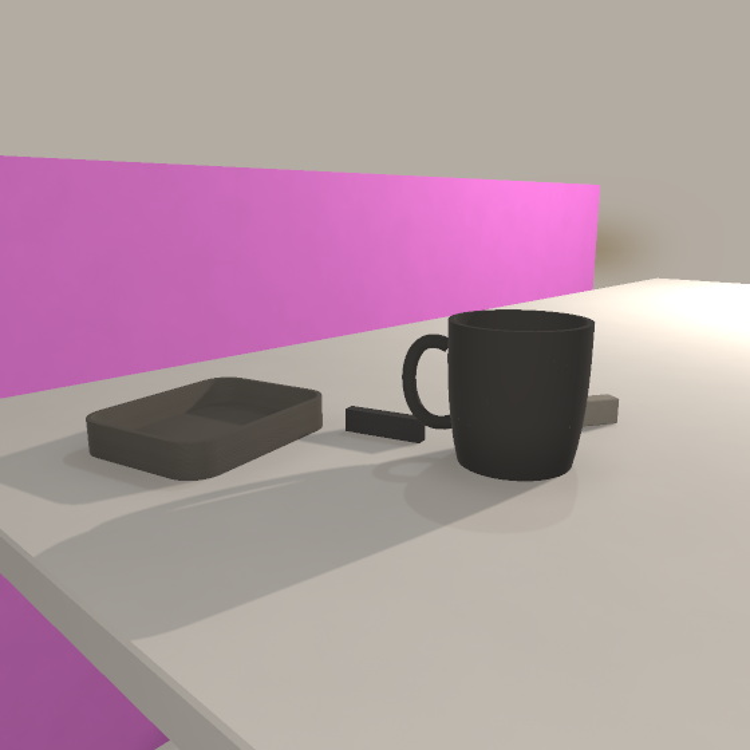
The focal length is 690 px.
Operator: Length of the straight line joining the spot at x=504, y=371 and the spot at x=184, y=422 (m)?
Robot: 0.273
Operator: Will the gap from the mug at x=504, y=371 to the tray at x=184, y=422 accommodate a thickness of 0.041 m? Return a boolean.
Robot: True
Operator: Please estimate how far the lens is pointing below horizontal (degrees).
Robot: 14
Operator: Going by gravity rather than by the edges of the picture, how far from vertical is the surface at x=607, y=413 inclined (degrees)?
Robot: 0
